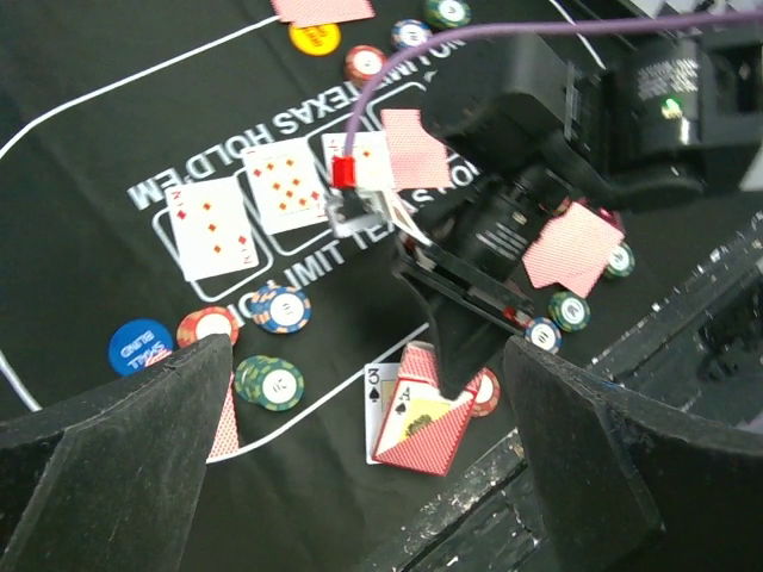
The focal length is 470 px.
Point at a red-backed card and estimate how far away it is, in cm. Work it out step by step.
Location: (425, 426)
Edge pixels: (392, 400), (468, 422)
Apparent size = sqrt((468 - 392)**2 + (422 - 400)**2) = 79 px
Actual size ~ 6.6 cm
Depth = focal length * actual size / apparent size = 470 * 6.6 / 79 = 39.3 cm
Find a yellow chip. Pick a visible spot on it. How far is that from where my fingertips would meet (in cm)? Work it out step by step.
Where the fingertips would meet: pixel (366, 346), depth ~ 14.9 cm
Yellow chip: pixel (316, 41), depth ~ 47.7 cm
Forward = object depth - fingertip depth = 47.7 - 14.9 = 32.8 cm
Right of the fingertips ~ -5.6 cm
Down from the fingertips ~ -27.4 cm
Distance = sqrt(forward**2 + right**2 + down**2) = sqrt(32.8**2 + (-5.6)**2 + (-27.4)**2) = 43.1 cm
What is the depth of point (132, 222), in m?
0.40
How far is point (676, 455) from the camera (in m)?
0.07
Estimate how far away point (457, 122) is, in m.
0.25
